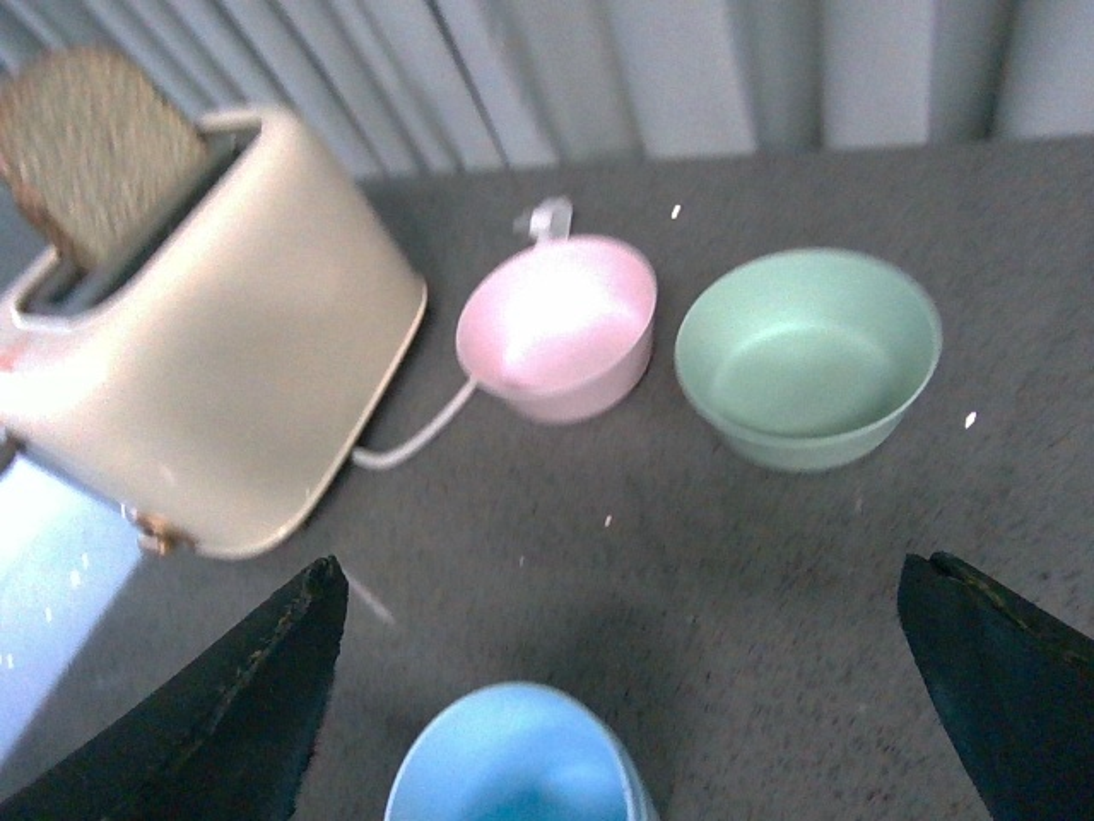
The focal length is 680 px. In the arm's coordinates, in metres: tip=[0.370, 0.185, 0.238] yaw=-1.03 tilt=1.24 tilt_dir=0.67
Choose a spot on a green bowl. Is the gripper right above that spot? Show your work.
Green bowl: at (807, 351)
Going straight down, the gripper lands at: (756, 818)
Offset right in the image ≈ 0.067 m
Offset up in the image ≈ 0.214 m
Image right, in the arm's axes = (cos(yaw), sin(yaw)) = (cos(-1.03), sin(-1.03)) = (0.515, -0.857)
Image up, in the arm's axes = (-sin(yaw), cos(yaw)) = (0.857, 0.515)
Move = offset right × image right + offset up × image up = 0.067 × (0.515, -0.857) + 0.214 × (0.857, 0.515) = (0.218, 0.053) m
New position = tip + move = (0.370, 0.185) + (0.218, 0.053) = (0.588, 0.238) m
Distance to move = √(0.218² + 0.053²) = 0.224 m
Lined up (within 0.02 m)? 0.224 ≥ 0.02, so no
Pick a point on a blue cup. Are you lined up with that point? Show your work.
Blue cup: at (518, 751)
Going straight down, the gripper lands at: (756, 818)
Offset right in the image ≈ -0.076 m
Offset up in the image ≈ 0.017 m
Image right, in the arm's axes = (cos(yaw), sin(yaw)) = (cos(-1.03), sin(-1.03)) = (0.515, -0.857)
Image up, in the arm's axes = (-sin(yaw), cos(yaw)) = (0.857, 0.515)
Move = offset right × image right + offset up × image up = -0.076 × (0.515, -0.857) + 0.017 × (0.857, 0.515) = (-0.025, 0.074) m
New position = tip + move = (0.370, 0.185) + (-0.025, 0.074) = (0.345, 0.259) m
Distance to move = √((-0.025)² + 0.074²) = 0.078 m
Lined up (within 0.02 m)? 0.078 ≥ 0.02, so no
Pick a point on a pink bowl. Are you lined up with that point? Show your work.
Pink bowl: at (556, 329)
Going straight down, the gripper lands at: (756, 818)
Offset right in the image ≈ -0.073 m
Offset up in the image ≈ 0.270 m
Image right, in the arm's axes = (cos(yaw), sin(yaw)) = (cos(-1.03), sin(-1.03)) = (0.515, -0.857)
Image up, in the arm's axes = (-sin(yaw), cos(yaw)) = (0.857, 0.515)
Move = offset right × image right + offset up × image up = -0.073 × (0.515, -0.857) + 0.270 × (0.857, 0.515) = (0.194, 0.202) m
New position = tip + move = (0.370, 0.185) + (0.194, 0.202) = (0.564, 0.387) m
Distance to move = √(0.194² + 0.202²) = 0.280 m
Lined up (within 0.02 m)? 0.280 ≥ 0.02, so no
